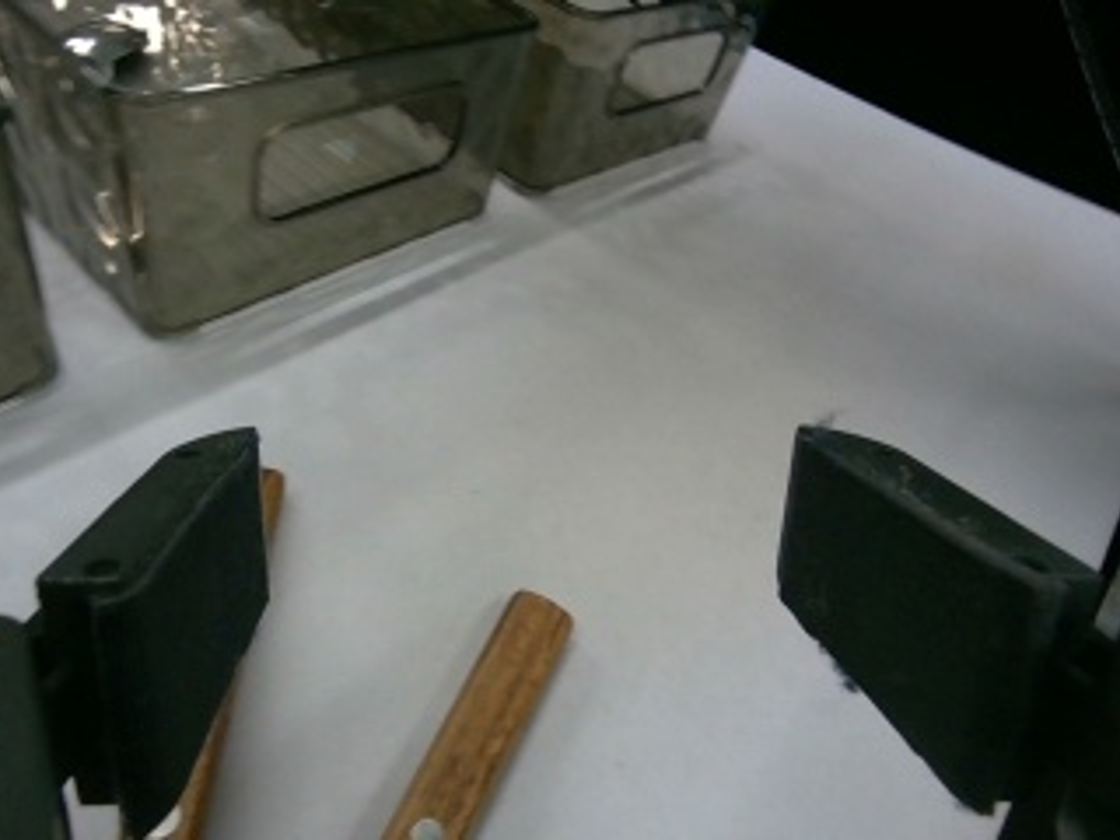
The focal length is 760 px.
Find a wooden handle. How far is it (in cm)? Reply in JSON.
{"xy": [463, 764], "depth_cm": 15.3}
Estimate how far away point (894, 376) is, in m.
0.292
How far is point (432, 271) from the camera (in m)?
0.281
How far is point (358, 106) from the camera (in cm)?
22.0
